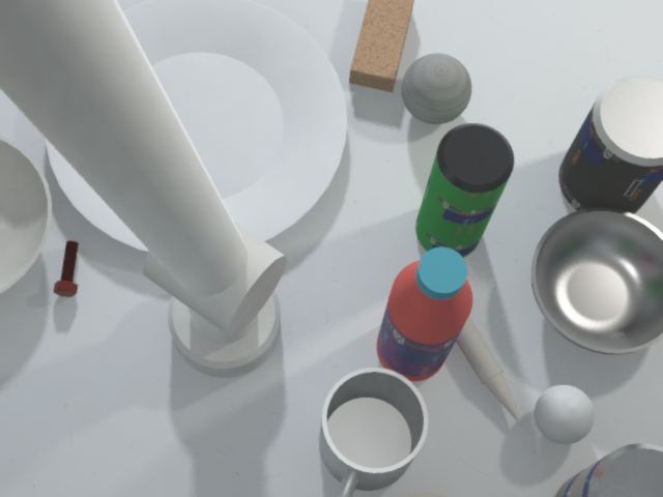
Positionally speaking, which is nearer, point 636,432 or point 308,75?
point 636,432

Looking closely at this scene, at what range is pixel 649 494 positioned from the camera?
2.077 feet

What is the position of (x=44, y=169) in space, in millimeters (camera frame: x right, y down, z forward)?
(-231, -64, 820)

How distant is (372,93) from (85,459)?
1.227 ft

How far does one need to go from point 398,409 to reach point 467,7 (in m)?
0.37

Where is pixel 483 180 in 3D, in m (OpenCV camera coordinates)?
(0.102, -0.045, 0.682)

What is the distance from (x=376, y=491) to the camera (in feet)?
2.41

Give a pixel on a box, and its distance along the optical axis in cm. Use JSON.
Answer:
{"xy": [380, 44], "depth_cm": 85.1}

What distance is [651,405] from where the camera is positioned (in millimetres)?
767

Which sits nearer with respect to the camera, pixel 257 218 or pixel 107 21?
pixel 107 21

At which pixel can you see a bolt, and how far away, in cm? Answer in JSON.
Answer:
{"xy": [67, 271], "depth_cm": 77.5}

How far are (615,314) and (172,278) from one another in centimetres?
35.6

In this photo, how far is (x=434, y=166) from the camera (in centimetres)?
70.3

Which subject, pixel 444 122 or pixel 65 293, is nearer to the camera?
pixel 65 293

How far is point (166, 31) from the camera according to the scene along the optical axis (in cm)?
86.0

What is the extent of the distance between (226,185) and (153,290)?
0.10 metres

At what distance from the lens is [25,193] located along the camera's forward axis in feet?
2.62

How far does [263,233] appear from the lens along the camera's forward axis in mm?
790

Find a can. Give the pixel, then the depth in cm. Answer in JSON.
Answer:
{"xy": [463, 187], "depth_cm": 68.3}

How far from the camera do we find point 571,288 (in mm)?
795
